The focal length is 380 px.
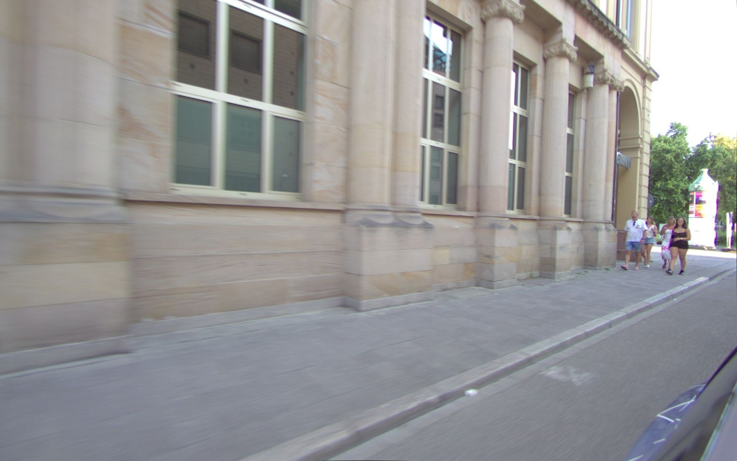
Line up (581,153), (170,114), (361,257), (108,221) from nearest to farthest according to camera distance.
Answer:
(108,221), (170,114), (361,257), (581,153)

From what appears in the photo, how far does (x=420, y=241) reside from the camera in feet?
20.9

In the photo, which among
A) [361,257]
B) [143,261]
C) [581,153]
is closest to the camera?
[143,261]

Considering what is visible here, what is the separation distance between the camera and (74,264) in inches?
135

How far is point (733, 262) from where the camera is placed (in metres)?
15.7

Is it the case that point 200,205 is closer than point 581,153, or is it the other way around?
point 200,205

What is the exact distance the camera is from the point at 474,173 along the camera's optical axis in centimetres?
829

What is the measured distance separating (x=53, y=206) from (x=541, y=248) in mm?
9809

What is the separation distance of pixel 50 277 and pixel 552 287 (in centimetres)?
847

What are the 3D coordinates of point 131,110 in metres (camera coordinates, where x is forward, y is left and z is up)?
(4.19, 2.55, 1.22)

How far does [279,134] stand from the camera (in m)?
5.57

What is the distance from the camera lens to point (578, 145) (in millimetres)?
11805

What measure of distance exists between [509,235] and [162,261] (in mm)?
6586

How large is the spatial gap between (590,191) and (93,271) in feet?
41.5

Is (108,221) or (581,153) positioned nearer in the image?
(108,221)

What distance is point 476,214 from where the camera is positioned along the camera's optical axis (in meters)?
8.20

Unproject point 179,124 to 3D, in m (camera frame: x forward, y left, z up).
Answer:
(4.77, 2.31, 1.22)

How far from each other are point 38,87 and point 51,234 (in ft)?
4.18

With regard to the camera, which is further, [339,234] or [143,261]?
[339,234]

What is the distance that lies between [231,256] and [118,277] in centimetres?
131

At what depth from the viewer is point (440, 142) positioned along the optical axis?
7.85 meters

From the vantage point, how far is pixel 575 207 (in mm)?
11831

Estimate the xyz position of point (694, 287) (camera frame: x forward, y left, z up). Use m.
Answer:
(9.42, -8.17, -1.46)
